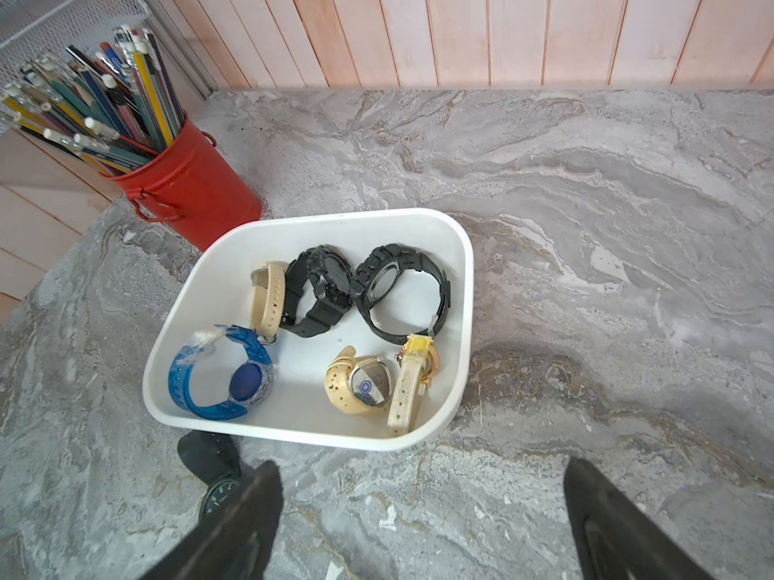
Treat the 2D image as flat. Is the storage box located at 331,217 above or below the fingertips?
Above
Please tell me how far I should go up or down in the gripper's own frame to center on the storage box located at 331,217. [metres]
Up by 0.012 metres
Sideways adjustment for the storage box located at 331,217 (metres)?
Left by 0.086 metres
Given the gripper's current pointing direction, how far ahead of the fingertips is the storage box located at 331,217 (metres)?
About 0.224 metres
